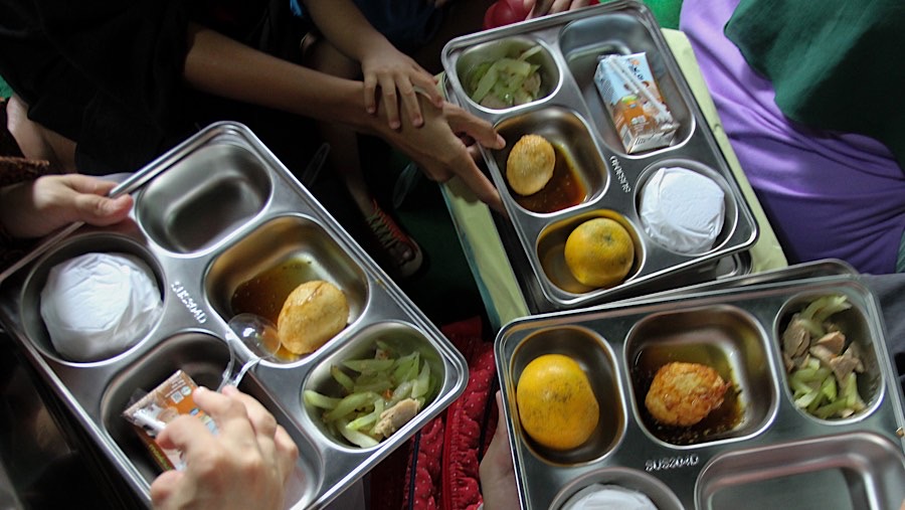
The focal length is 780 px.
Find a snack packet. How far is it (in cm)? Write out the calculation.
Pixel: (635, 102)
Edge pixels: (610, 55), (658, 148)
Apparent size = √((658 − 610)² + (148 − 55)²) = 105 px
Real size ≈ 9.3 cm
Depth = focal length × real size / apparent size = 780 × 9.3 / 105 = 69.1 cm
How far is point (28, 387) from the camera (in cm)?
55.2
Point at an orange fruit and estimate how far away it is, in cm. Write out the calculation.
Pixel: (556, 402)
Edge pixels: (540, 356), (572, 448)
Apparent size = √((572 − 540)² + (448 − 356)²) = 97 px
Real size ≈ 7.1 cm
Depth = focal length × real size / apparent size = 780 × 7.1 / 97 = 57.1 cm
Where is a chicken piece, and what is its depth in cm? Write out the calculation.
Pixel: (685, 393)
Edge pixels: (645, 404), (727, 382)
Apparent size = √((727 − 645)² + (404 − 382)²) = 85 px
Real size ≈ 6.4 cm
Depth = focal length × real size / apparent size = 780 × 6.4 / 85 = 58.7 cm
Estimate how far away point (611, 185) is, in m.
0.666
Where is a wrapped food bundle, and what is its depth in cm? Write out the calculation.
Pixel: (100, 305)
Edge pixels: (47, 327), (156, 281)
Apparent size = √((156 − 47)² + (327 − 281)²) = 118 px
Real size ≈ 8.8 cm
Depth = focal length × real size / apparent size = 780 × 8.8 / 118 = 58.2 cm
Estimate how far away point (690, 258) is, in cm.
63.4
